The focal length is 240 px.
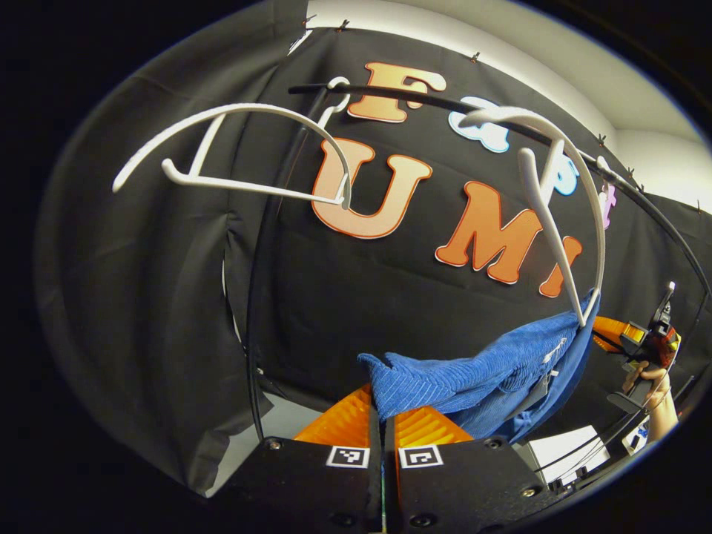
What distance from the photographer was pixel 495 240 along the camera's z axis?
25.41 inches

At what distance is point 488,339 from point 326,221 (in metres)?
0.763

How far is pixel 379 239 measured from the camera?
2.219 feet

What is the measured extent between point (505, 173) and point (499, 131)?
17.3cm

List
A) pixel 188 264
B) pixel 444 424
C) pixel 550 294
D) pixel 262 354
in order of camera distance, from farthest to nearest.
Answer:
pixel 262 354, pixel 550 294, pixel 188 264, pixel 444 424

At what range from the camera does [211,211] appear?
0.586m

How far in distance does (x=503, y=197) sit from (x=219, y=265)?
0.923 metres

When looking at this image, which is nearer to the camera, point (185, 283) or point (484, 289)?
point (185, 283)

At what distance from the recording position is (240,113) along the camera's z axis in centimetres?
50.3

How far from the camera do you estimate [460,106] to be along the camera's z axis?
17.3 centimetres

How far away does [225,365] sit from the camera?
0.761m

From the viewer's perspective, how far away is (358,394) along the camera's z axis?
11.3cm

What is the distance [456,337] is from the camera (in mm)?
781

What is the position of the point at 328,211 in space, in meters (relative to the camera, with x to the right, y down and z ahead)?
(-0.080, -0.181, 0.659)

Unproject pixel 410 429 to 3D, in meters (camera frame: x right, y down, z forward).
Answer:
(0.022, 0.083, 0.081)

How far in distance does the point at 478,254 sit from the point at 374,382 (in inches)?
26.49

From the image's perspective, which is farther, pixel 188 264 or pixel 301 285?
pixel 301 285

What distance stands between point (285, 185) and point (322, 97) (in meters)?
0.132

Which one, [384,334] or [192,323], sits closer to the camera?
[192,323]

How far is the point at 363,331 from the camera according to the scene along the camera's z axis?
0.806m

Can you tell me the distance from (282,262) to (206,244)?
0.851 feet

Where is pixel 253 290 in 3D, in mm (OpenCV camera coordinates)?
(-131, 33, 280)

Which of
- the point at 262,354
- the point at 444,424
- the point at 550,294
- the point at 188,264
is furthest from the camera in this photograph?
the point at 262,354
